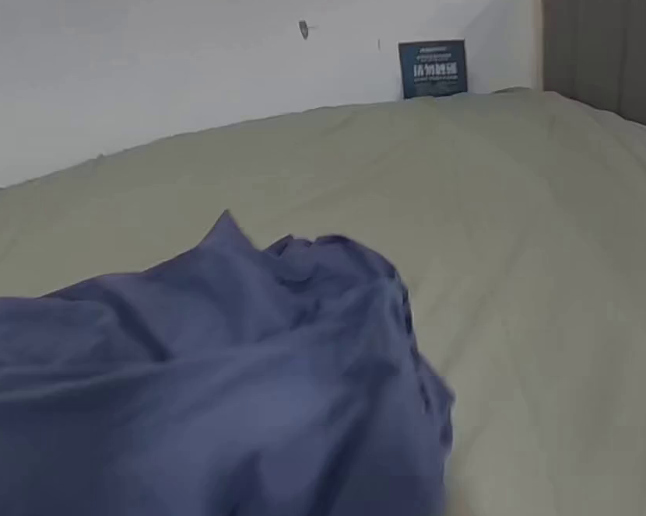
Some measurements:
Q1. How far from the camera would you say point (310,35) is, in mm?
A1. 990

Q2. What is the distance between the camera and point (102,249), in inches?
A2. 21.6

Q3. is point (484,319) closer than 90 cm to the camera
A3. yes

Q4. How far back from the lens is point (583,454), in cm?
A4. 25.5

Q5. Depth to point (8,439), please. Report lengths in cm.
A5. 26.5

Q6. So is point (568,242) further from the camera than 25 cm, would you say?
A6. yes

